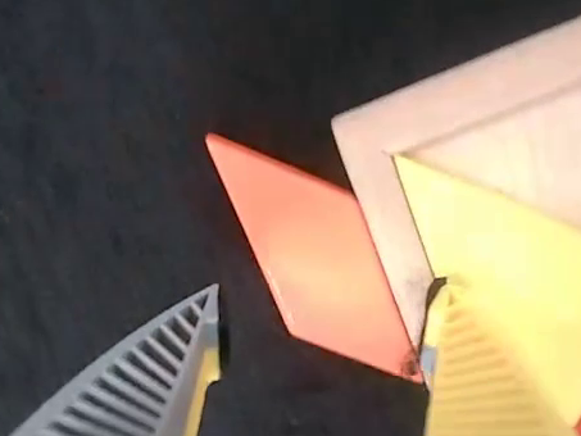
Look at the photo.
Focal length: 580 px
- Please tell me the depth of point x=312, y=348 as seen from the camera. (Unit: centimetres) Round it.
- It's 15cm away.
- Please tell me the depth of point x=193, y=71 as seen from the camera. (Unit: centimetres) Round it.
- It's 12cm away.
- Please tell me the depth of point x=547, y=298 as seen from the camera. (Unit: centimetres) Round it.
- It's 14cm away.
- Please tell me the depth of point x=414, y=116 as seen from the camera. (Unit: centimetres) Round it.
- It's 12cm away.
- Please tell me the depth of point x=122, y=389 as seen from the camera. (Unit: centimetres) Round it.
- It's 9cm away.
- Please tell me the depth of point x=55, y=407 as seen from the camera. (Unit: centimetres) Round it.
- It's 9cm away.
